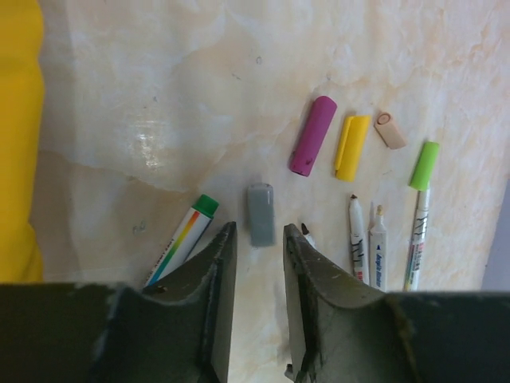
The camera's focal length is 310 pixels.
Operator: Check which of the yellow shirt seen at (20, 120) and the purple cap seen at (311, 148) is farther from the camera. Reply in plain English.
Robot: From the camera's viewpoint, the farther of the yellow shirt seen at (20, 120) and the purple cap seen at (311, 148) is the purple cap.
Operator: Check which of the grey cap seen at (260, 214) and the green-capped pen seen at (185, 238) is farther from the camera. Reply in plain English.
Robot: From the camera's viewpoint, the farther of the grey cap seen at (260, 214) and the green-capped pen seen at (185, 238) is the grey cap.
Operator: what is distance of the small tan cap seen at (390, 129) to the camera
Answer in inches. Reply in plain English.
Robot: The small tan cap seen at (390, 129) appears at a camera distance of 8.3 inches.
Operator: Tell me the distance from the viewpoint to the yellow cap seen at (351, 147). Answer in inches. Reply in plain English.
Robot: The camera sees the yellow cap seen at (351, 147) at a depth of 7.3 inches.
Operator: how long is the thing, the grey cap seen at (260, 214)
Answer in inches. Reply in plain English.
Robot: Tip to tip, the grey cap seen at (260, 214) measures about 1.3 inches.
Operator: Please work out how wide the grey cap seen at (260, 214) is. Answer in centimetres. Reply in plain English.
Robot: The span of the grey cap seen at (260, 214) from edge to edge is 1.3 centimetres.
